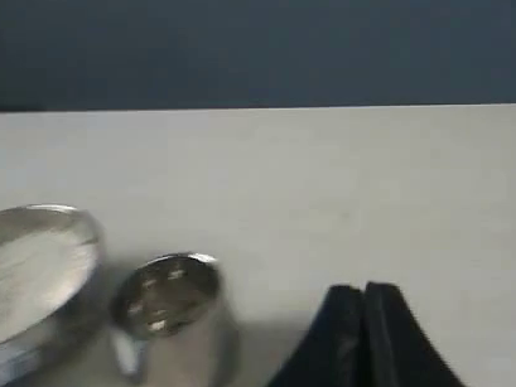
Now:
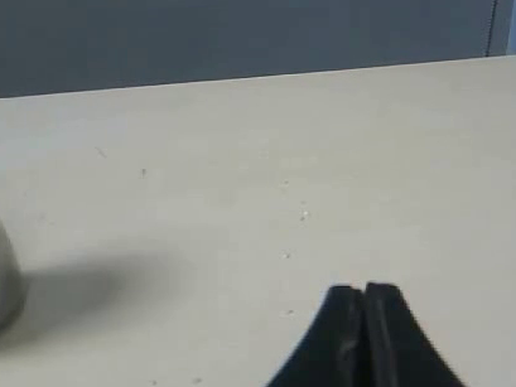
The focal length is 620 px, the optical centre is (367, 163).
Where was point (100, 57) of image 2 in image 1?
[328, 51]
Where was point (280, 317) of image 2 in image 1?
out of view
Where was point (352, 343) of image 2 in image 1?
on the gripper
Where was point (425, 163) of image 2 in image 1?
out of view
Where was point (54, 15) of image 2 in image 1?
[293, 11]
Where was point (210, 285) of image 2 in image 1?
hidden
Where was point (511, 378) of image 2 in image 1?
out of view
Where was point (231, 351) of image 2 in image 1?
out of view
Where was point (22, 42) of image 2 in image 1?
[263, 33]
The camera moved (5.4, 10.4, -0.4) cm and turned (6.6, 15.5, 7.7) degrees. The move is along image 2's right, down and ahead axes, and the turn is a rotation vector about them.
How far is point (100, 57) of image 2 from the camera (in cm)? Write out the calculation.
Same point in image 1: (328, 51)
Lens distortion: small
Without the rotation = (328, 51) rotated by (-6.6, -15.5, -7.7) degrees = (144, 138)
Shift in y = 138 - 57 = 81 px
Pixels from centre = 138 - 163 = -25 px
Depth = (focal length · move down - pixels from centre · move ahead) / shift = (620 · 10.4 - (-25) · (-0.4)) / 81 = (6448 - 10) / 81 = 6438 / 81 = 79.5 cm
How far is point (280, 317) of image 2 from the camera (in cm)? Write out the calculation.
Same point in image 1: out of view, so can't triangulate
Estimated depth ≈ 35.3 cm
